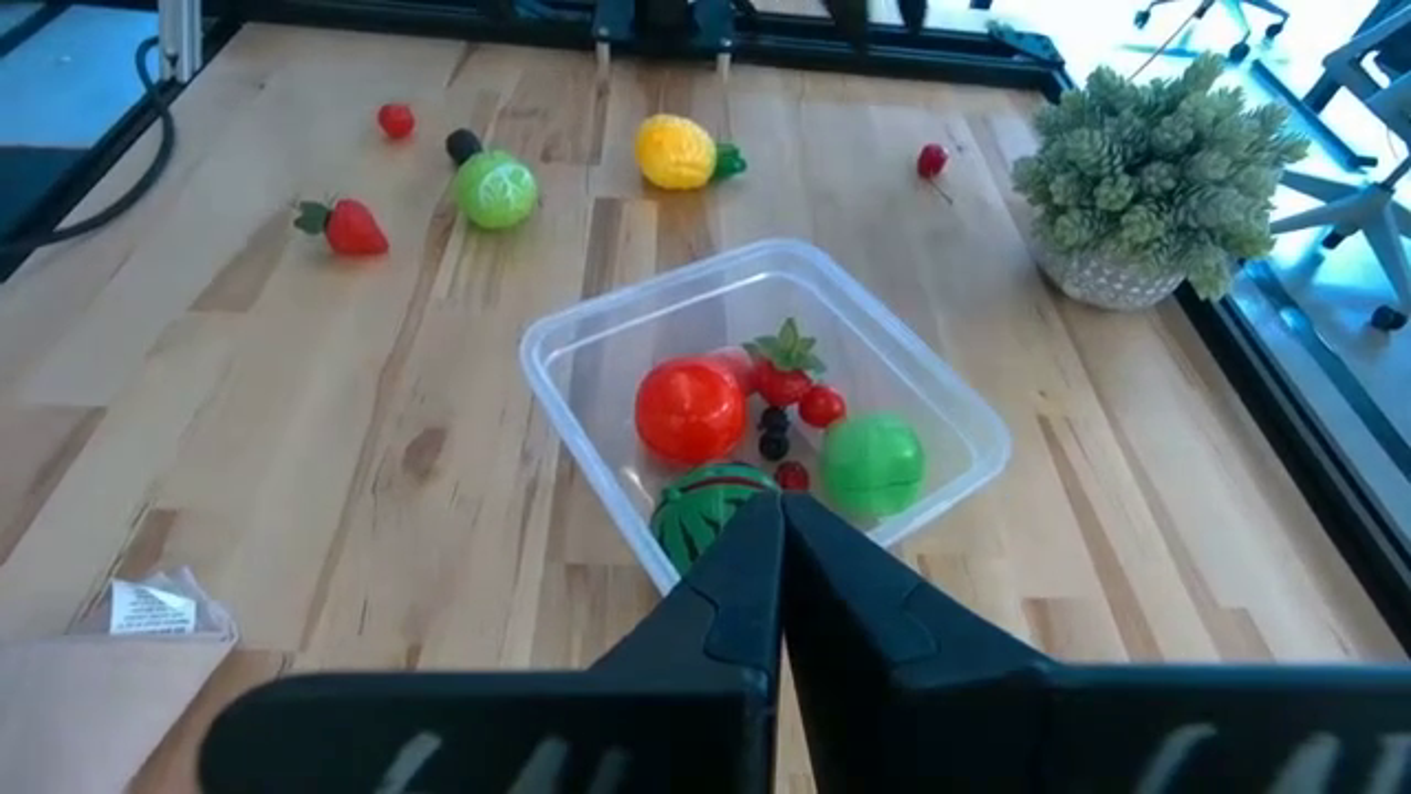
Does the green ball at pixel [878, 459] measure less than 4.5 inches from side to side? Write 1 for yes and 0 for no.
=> 1
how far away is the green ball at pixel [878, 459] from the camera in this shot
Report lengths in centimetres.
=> approximately 30.2 centimetres
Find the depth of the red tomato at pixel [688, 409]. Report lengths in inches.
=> approximately 12.9 inches
